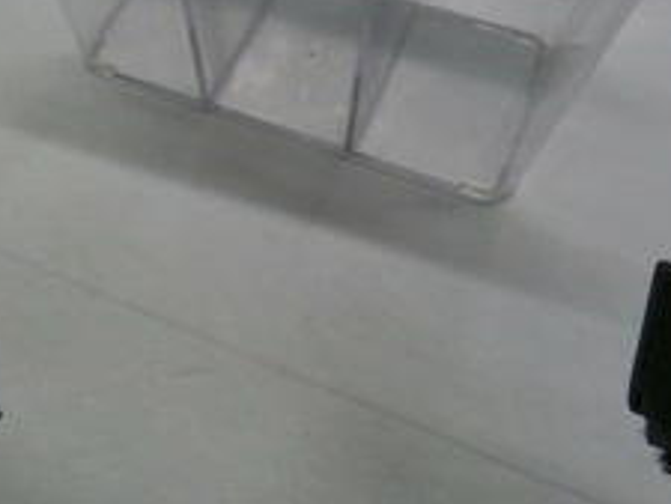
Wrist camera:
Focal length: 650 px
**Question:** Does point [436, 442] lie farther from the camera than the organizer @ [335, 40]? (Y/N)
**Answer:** N

